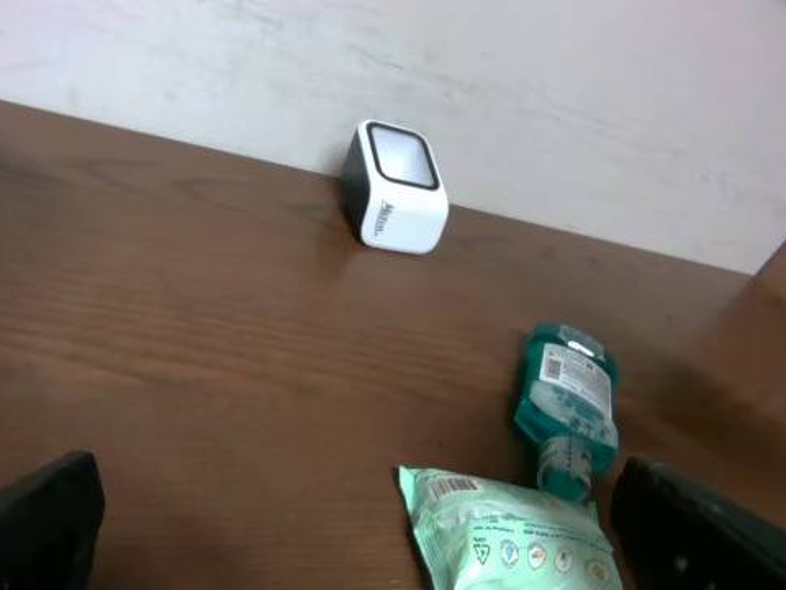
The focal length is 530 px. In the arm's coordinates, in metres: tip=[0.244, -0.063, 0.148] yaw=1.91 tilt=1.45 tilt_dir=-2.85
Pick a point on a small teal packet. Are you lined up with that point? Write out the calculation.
Small teal packet: pixel (505, 538)
Spot straight below the gripper: below the image
Gap right in the image ≈ 0.127 m
Gap up in the image ≈ 0.093 m
Image right, in the arm's axes = (cos(yaw), sin(yaw)) = (cos(1.91), sin(1.91)) = (-0.333, 0.943)
Image up, in the arm's axes = (-sin(yaw), cos(yaw)) = (-0.943, -0.333)
Move = gap right * image right + gap up * image up = 0.127 * (-0.333, 0.943) + 0.093 * (-0.943, -0.333) = (-0.130, 0.089) m
New position = tip + move = (0.244, -0.063) + (-0.130, 0.089) = (0.114, 0.026) m
Length of the move = sqrt((-0.130)^2 + 0.089^2) = 0.158 m
Lined up (within 0.02 m)? 0.158 >= 0.02, so no
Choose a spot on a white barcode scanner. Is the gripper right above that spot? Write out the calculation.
White barcode scanner: pixel (395, 202)
Spot straight below the gripper: below the image
Gap right in the image ≈ 0.075 m
Gap up in the image ≈ 0.396 m
Image right, in the arm's axes = (cos(yaw), sin(yaw)) = (cos(1.91), sin(1.91)) = (-0.333, 0.943)
Image up, in the arm's axes = (-sin(yaw), cos(yaw)) = (-0.943, -0.333)
Move = gap right * image right + gap up * image up = 0.075 * (-0.333, 0.943) + 0.396 * (-0.943, -0.333) = (-0.398, -0.061) m
New position = tip + move = (0.244, -0.063) + (-0.398, -0.061) = (-0.154, -0.124) m
Length of the move = sqrt((-0.398)^2 + (-0.061)^2) = 0.403 m
Lined up (within 0.02 m)? 0.403 >= 0.02, so no
